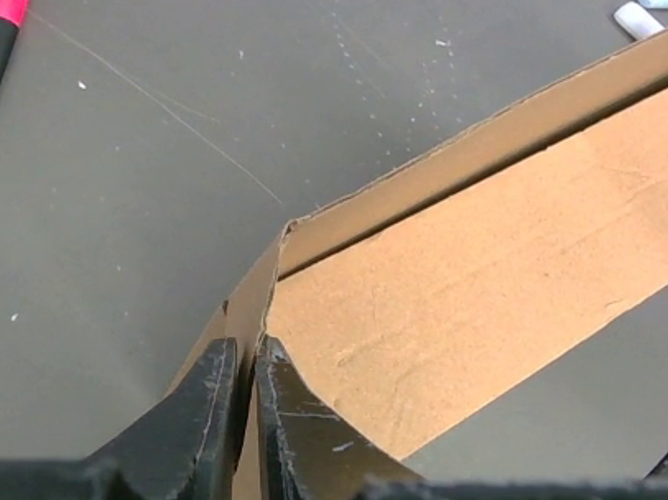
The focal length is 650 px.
(1) How big is the gap between the gripper tips and the box at [489, 227]? (in inches) Just the number.
Solution: 3.9
